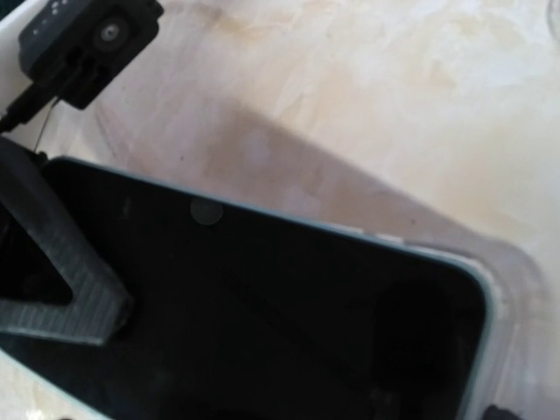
> How far does the spot at column 302, row 80 sit from the spot at column 373, row 342 (cm)? Answer in a sentence.
In the real scene, the spot at column 373, row 342 and the spot at column 302, row 80 are separated by 10.0 centimetres, point to point.
> How far does the spot at column 170, row 393 sit from the spot at column 297, row 213 (cm)? Answer in a sentence.
In the real scene, the spot at column 297, row 213 and the spot at column 170, row 393 are separated by 7.0 centimetres, point to point.
> How far does the spot at column 266, row 77 sit from the spot at column 129, row 368 (cm)? Answer in a sentence.
In the real scene, the spot at column 129, row 368 and the spot at column 266, row 77 are separated by 11.9 centimetres, point to point.
> Quick one: depth of the spot at column 302, row 80 (cm)? Answer in a sentence.
The spot at column 302, row 80 appears at a camera distance of 16.1 centimetres.
> How far back from the lens is the spot at column 129, row 368 (cm)? Answer in a sentence.
The spot at column 129, row 368 appears at a camera distance of 11.5 centimetres.
> Can you tell how far the spot at column 297, row 213 is from the camera (cm)? Answer in a sentence.
From where the picture was taken, the spot at column 297, row 213 is about 14.8 centimetres away.
> Which has the larger distance to the camera, the spot at column 266, row 77 or the spot at column 373, row 342? Answer in a sentence.
In this photo, of the spot at column 266, row 77 and the spot at column 373, row 342, the more distant one is the spot at column 266, row 77.
